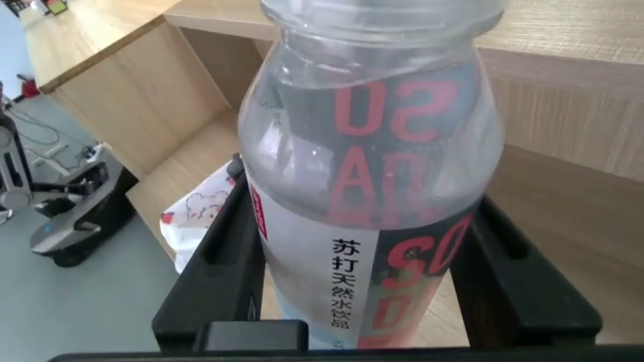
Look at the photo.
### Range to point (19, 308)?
approx. 1575 mm

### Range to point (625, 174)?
approx. 404 mm

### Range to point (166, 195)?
approx. 708 mm

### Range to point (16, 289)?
approx. 1674 mm

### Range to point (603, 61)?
approx. 198 mm

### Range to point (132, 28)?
approx. 700 mm

